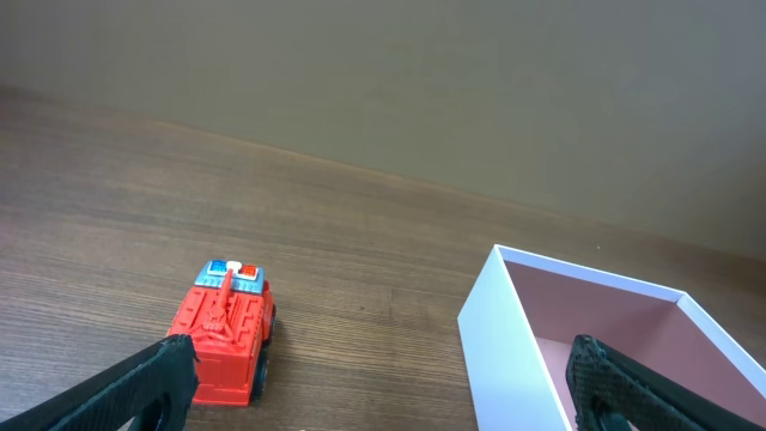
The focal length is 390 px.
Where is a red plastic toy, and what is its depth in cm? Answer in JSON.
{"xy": [228, 311], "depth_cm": 22.3}
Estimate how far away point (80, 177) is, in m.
0.405
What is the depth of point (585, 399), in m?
0.087
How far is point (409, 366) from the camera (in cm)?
31.1
